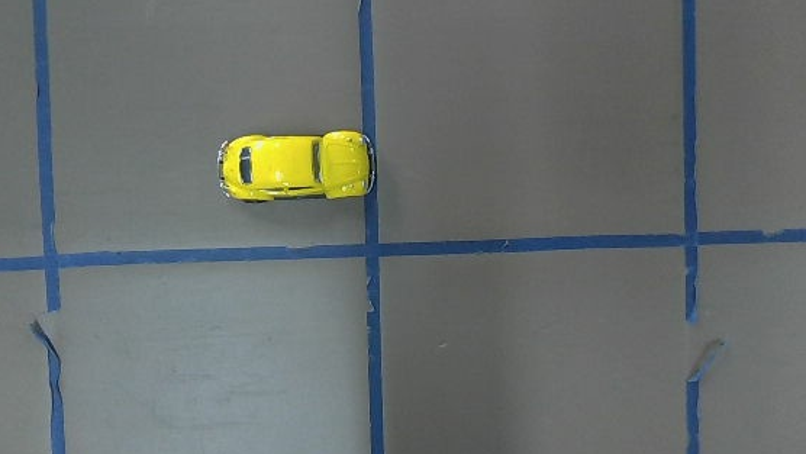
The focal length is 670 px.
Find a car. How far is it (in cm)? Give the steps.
Location: (297, 168)
Edges: (217, 170), (375, 163)
Span in the image = sqrt((375 - 217)**2 + (170 - 163)**2) = 158 px
True span ~ 11.4 cm
Distance = focal length * true span / span in the image = 670 * 11.4 / 158 = 48.3 cm
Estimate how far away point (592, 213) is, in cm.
50.6
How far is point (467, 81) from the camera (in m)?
0.502
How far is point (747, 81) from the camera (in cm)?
50.3
